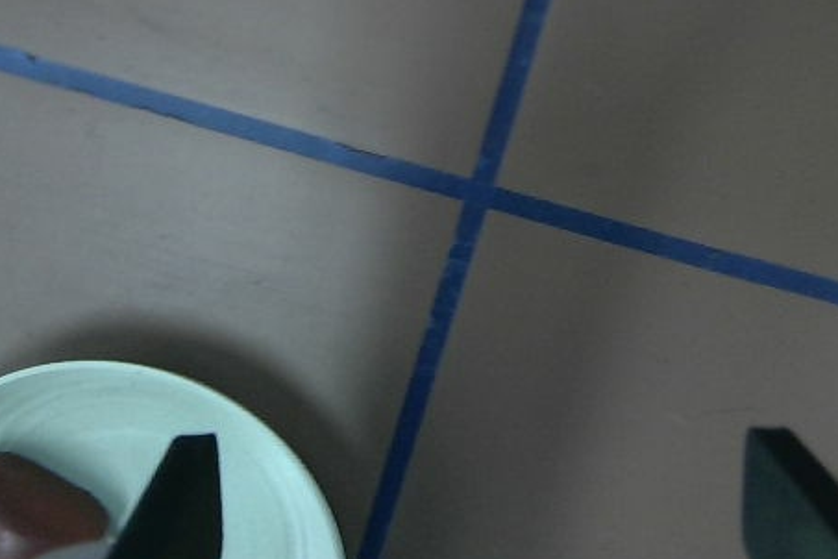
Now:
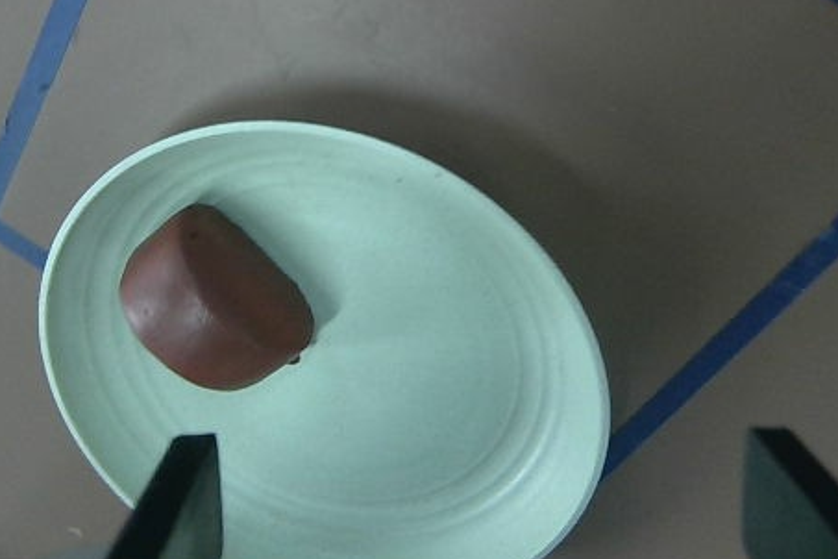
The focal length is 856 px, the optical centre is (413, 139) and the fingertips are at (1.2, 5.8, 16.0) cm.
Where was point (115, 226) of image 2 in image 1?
out of view
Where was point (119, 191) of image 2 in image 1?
out of view
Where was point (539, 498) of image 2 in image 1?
out of view
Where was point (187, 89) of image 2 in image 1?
out of view
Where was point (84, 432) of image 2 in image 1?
out of view
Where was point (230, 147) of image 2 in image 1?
[3, 400]
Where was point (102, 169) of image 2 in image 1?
out of view
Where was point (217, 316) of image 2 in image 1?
[24, 536]
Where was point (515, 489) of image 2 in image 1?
out of view
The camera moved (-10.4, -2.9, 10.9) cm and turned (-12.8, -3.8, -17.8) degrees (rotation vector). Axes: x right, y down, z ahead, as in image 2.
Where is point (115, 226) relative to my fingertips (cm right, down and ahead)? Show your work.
Same point in image 1: out of view, so can't triangulate
Depth ~ 29.6 cm
Right of the camera = (x - centre x) * depth / focal length = (115 - 413) * 29.6 / 856 = -10.3 cm
Down from the camera = (y - centre y) * depth / focal length = (226 - 139) * 29.6 / 856 = 3.0 cm
From the fingertips = (right, down, depth) - fingertips = (-10.3, 3.0, 29.6) - (1.2, 5.8, 16.0) = (-11.5, -2.8, 13.6) cm
Is that point where the fingertips would close? no
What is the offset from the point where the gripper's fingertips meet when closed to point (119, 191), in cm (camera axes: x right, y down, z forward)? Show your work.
Same point in image 1: out of view, so can't triangulate
Depth ~ 28.1 cm
Right of the camera = (x - centre x) * depth / focal length = (119 - 413) * 28.1 / 856 = -9.7 cm
Down from the camera = (y - centre y) * depth / focal length = (191 - 139) * 28.1 / 856 = 1.7 cm
From the fingertips = (right, down, depth) - fingertips = (-9.7, 1.7, 28.1) - (1.2, 5.8, 16.0) = (-10.9, -4.1, 12.1) cm
Is that point where the fingertips would close? no
